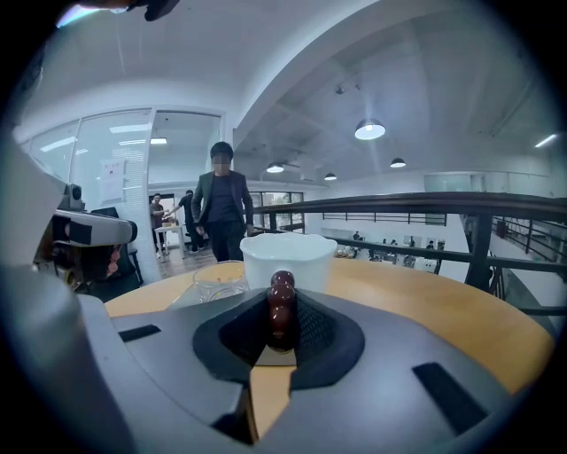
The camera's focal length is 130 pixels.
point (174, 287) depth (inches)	12.3
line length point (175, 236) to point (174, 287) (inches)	180.0
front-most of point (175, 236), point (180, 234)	point (180, 234)
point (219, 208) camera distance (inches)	40.5
